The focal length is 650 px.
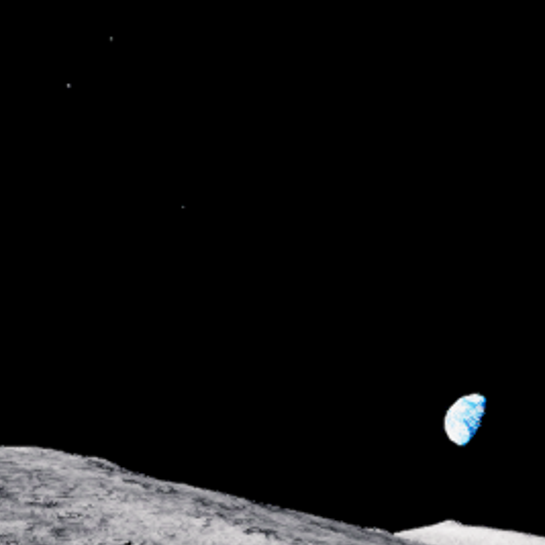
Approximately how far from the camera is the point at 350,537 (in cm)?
6628

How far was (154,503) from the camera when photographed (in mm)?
53286

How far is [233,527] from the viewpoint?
149ft

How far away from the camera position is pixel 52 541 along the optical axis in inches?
1081

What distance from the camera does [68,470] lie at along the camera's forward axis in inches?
2813

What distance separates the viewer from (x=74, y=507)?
3984 centimetres

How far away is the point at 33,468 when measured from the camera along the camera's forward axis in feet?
208

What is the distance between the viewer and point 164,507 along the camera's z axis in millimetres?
51395
